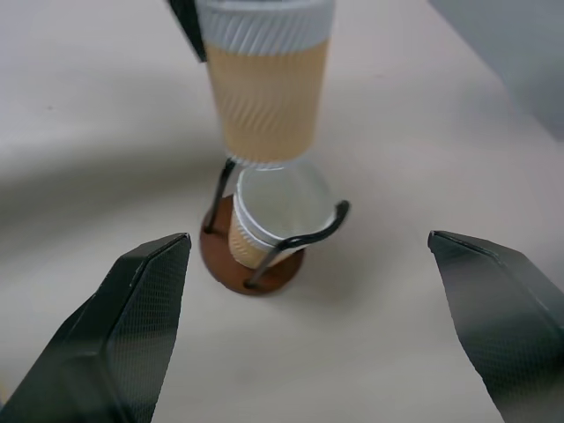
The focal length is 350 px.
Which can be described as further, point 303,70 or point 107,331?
point 303,70

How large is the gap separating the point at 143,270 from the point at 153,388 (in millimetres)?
26

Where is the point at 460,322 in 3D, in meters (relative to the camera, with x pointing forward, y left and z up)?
(0.086, -0.046, -0.027)

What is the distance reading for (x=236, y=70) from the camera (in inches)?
6.28

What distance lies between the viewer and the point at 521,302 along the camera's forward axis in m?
0.066

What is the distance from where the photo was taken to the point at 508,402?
0.069 m

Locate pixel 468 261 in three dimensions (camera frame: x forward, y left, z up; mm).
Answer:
(84, -46, -12)

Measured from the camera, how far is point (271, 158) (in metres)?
0.199

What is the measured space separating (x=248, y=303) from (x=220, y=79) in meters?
0.214

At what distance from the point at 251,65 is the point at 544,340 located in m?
0.143

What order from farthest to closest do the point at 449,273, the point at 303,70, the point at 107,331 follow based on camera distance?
1. the point at 303,70
2. the point at 449,273
3. the point at 107,331

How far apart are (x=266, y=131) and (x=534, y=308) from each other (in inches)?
5.76

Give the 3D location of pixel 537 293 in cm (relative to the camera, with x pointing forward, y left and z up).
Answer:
(6.5, -4.9, -1.5)

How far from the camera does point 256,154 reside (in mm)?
197

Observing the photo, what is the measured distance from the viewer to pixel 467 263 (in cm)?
8.4

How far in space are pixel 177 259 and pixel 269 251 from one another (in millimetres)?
162

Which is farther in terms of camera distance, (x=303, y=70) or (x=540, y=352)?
(x=303, y=70)

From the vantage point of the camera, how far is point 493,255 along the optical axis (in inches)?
3.00

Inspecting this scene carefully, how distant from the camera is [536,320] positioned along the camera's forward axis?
0.062m

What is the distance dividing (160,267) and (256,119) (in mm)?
118

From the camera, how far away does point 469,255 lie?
8.3cm

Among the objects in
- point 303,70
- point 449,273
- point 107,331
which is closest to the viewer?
point 107,331
